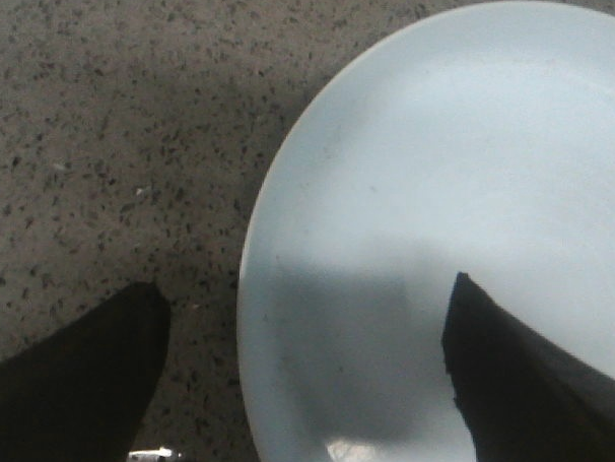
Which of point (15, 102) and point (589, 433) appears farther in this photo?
point (15, 102)

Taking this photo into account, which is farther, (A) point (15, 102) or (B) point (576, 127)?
(B) point (576, 127)

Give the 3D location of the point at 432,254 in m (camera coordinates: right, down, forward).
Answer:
(0.040, 0.007, 0.160)

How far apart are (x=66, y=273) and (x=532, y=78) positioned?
0.160 metres

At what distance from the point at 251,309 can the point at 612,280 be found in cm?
12.1

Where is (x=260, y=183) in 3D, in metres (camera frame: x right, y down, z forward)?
(-0.015, -0.015, 0.157)

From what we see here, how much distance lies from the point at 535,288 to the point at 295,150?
0.091 metres

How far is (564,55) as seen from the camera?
16.4 centimetres

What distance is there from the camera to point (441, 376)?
6.16 inches

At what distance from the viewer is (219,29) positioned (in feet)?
0.534

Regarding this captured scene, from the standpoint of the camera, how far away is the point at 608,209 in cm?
17.1

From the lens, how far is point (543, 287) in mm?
164

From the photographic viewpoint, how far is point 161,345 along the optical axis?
11.0 cm

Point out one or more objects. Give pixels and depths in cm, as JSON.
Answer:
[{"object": "plate", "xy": [471, 190], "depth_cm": 16.5}]

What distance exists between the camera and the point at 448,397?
0.511ft

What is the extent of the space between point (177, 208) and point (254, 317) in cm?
4.3

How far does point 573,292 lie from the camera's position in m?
0.166

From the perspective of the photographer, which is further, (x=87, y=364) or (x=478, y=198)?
(x=478, y=198)
